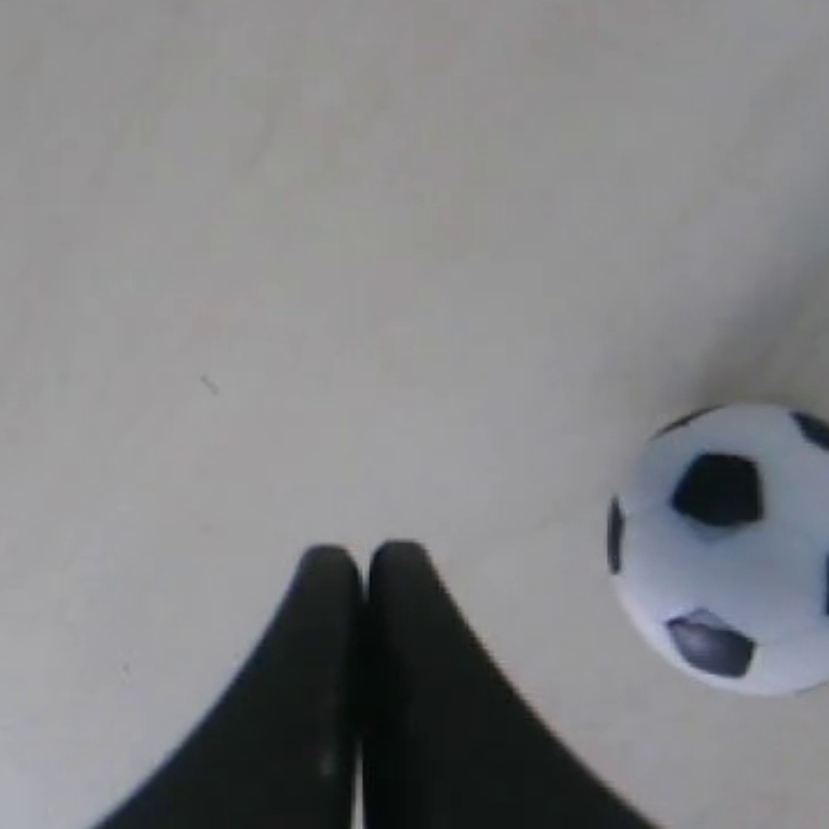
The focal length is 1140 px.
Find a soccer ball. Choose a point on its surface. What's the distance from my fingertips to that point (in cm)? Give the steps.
Where the fingertips would meet: pixel (368, 629), depth ≈ 12.0 cm
Soccer ball: pixel (753, 548), depth ≈ 12.8 cm
Forward = object depth − fingertip depth = 12.8 − 12.0 = 0.8 cm
Right of the fingertips ≈ 4.3 cm
Down from the fingertips ≈ -0.7 cm
Straight-line distance = √(forward² + right² + down²) = √(0.8² + 4.3² + (-0.7)²) = 4.4 cm
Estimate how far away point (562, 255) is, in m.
0.15
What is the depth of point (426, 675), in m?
0.09
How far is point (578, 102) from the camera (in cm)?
14.3
